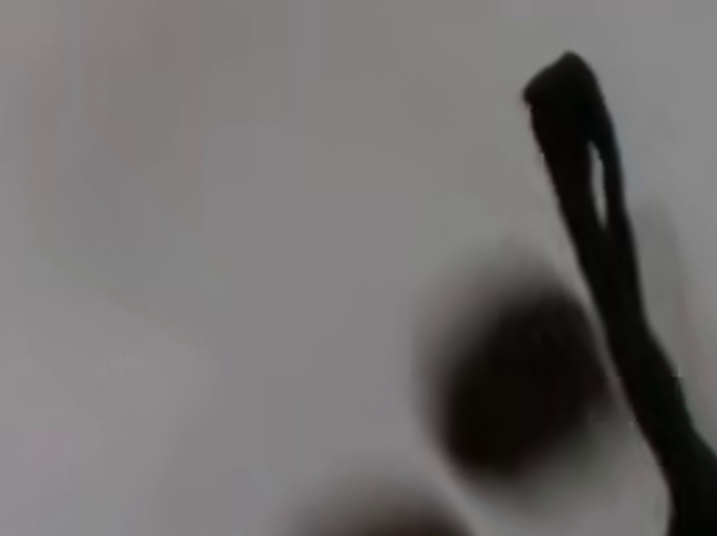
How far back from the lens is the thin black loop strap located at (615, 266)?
About 31.2cm from the camera.
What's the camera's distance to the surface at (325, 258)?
30.7cm or so.
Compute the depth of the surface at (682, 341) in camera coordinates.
Close to 31.1cm.
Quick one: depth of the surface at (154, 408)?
It's 30.1cm away.
